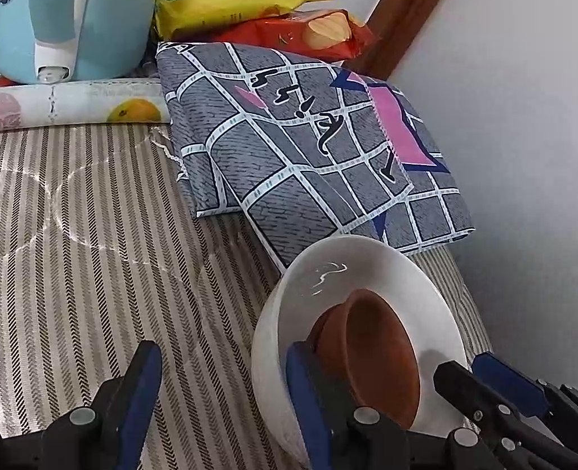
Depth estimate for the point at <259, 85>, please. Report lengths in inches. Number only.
9.1
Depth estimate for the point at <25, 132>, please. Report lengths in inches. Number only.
7.2
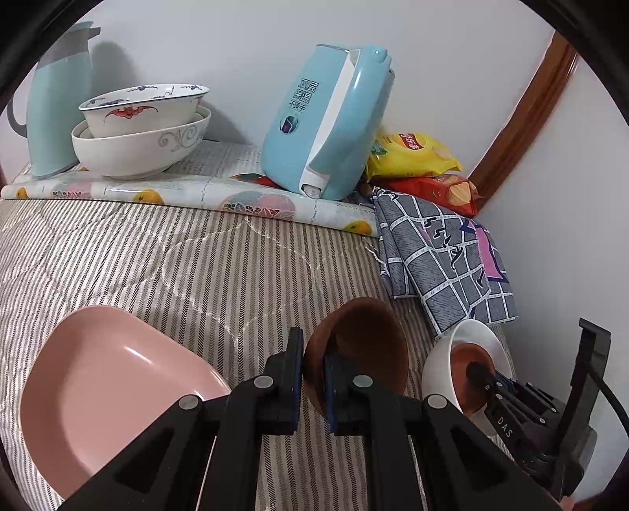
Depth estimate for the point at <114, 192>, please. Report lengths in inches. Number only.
7.5
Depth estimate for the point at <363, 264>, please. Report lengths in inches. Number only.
10.9
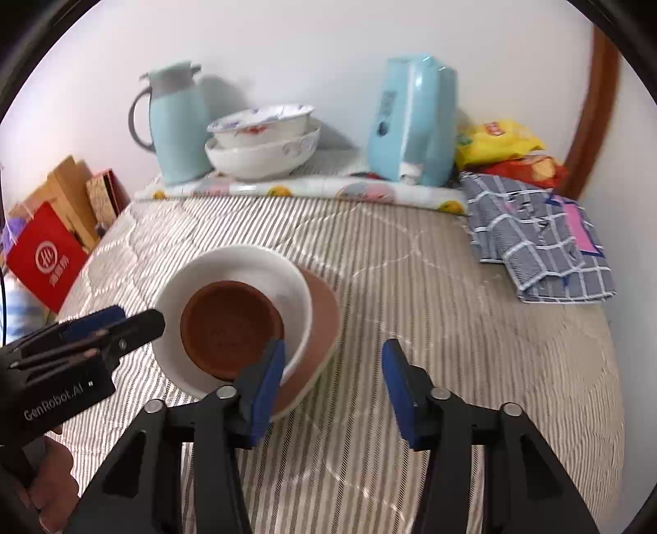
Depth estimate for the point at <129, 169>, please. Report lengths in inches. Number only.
20.0
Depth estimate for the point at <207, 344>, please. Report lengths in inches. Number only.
6.1
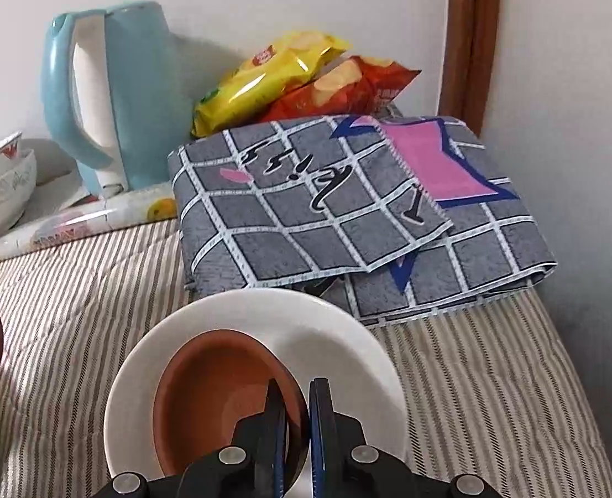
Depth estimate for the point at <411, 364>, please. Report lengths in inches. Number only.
7.5
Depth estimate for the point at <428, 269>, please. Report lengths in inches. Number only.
8.8
